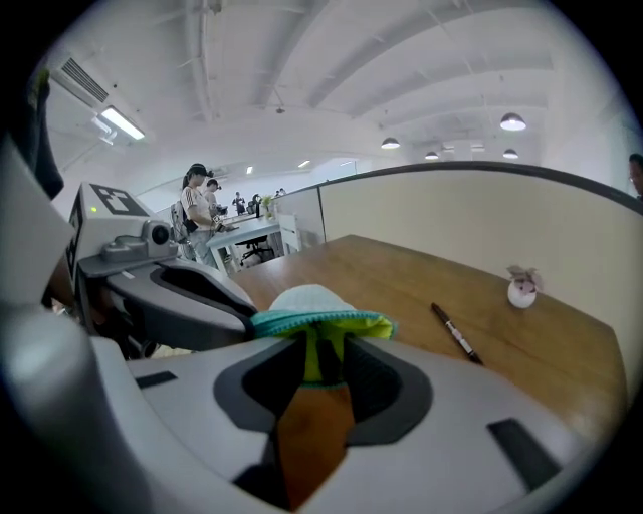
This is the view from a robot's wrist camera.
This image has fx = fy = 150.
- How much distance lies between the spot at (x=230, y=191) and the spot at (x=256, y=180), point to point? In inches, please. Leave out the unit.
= 38.0
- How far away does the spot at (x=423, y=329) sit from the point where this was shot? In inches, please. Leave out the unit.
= 8.0
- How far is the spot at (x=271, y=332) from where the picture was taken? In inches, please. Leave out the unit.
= 3.4
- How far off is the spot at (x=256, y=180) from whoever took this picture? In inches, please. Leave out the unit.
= 179.1
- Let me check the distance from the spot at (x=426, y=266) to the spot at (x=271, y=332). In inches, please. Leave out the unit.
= 16.6
